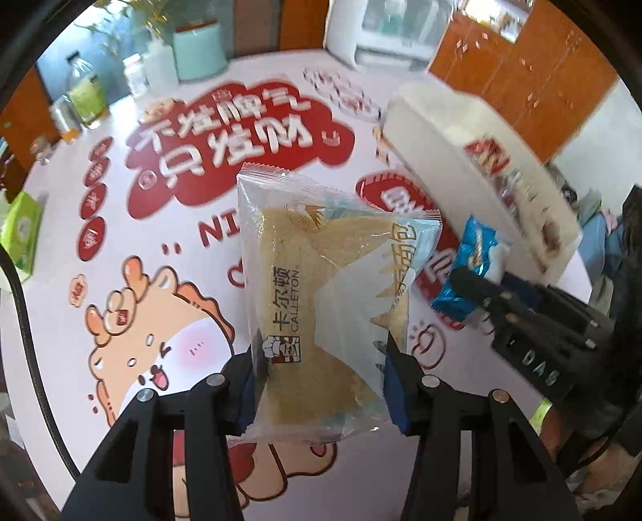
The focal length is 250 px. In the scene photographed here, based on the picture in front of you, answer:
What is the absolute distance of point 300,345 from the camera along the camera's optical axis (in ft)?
0.313

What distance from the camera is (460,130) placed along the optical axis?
1.185 feet

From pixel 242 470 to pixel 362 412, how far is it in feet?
0.463

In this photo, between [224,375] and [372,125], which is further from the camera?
[372,125]

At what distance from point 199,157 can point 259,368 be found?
276mm

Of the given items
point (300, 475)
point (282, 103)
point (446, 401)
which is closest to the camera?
point (446, 401)

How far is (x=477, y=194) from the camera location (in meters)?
0.205

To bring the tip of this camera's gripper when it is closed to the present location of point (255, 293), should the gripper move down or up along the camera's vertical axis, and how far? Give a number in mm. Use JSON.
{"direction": "up", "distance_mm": 26}

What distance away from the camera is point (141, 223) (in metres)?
0.215

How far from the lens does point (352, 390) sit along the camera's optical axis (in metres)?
0.100

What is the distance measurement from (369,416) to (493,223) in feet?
0.702

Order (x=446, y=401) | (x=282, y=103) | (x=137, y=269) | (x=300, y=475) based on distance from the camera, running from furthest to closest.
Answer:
1. (x=282, y=103)
2. (x=137, y=269)
3. (x=300, y=475)
4. (x=446, y=401)

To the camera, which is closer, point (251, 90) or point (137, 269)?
point (137, 269)

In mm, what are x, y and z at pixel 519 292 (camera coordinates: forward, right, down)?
(132, 142, 15)

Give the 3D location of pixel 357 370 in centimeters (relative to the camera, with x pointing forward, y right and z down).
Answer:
(10.1, 1.7, 4.3)

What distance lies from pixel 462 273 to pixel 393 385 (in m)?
0.098

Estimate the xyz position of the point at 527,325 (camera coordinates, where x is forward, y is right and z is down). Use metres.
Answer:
(0.083, 0.098, 0.025)

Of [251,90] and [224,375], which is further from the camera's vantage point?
[251,90]

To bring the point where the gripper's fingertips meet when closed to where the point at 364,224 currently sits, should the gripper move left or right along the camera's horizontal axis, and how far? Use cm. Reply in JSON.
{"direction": "right", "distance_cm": 2.1}

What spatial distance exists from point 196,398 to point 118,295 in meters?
0.200

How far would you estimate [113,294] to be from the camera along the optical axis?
18.4 centimetres

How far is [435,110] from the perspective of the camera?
11.96 inches

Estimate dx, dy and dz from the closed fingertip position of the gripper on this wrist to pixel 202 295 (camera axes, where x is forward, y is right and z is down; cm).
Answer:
(7.0, -10.3, -1.3)

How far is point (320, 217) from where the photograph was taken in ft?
0.355

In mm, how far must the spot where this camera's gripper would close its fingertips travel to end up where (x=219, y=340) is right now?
104

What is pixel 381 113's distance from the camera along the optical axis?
342mm

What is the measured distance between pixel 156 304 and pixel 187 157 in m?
0.186
